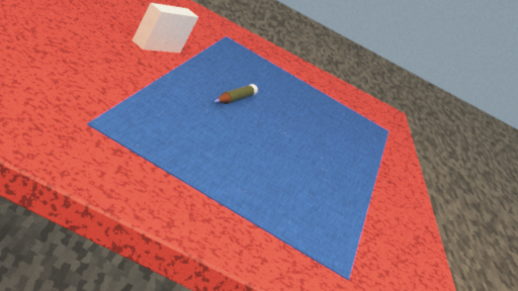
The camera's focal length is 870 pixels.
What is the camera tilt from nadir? 70 deg
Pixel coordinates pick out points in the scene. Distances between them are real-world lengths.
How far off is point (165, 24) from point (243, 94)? 0.126 m
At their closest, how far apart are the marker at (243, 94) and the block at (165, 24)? 0.097 m
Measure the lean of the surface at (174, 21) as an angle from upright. 0 deg
